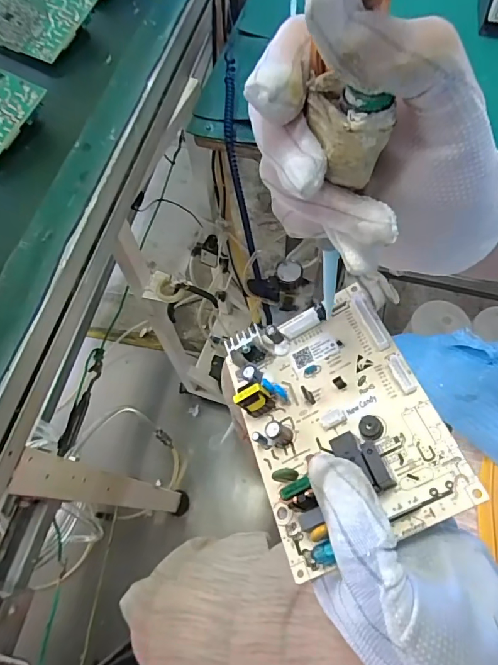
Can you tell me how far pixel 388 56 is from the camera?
0.13 m

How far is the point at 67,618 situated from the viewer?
1.01m

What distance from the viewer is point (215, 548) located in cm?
51.5

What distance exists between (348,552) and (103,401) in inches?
39.66

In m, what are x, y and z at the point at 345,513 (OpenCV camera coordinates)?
(0.042, 0.078, 0.184)

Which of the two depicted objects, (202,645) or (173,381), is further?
(173,381)

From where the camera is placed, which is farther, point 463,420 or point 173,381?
point 173,381

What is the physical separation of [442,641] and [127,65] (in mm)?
595

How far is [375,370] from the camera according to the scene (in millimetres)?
238

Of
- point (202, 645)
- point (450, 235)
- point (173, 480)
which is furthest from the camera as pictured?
point (173, 480)

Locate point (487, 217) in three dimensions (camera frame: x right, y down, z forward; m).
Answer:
(0.104, -0.050, 0.182)

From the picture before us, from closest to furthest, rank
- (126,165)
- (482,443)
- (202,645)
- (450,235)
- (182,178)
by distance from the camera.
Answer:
1. (450,235)
2. (482,443)
3. (202,645)
4. (126,165)
5. (182,178)

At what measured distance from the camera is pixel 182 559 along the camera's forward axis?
0.50m

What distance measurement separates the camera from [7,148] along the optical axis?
0.45 meters

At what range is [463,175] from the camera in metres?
0.16

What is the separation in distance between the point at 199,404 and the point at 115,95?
782 mm

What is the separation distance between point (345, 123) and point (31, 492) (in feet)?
1.40

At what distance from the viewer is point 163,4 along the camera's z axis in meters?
0.53

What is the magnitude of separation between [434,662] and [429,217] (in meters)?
0.17

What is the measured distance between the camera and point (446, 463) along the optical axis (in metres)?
0.20

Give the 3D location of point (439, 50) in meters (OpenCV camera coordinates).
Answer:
(0.058, -0.086, 0.127)

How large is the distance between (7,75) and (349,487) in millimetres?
522

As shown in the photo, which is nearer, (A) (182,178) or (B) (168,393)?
(A) (182,178)
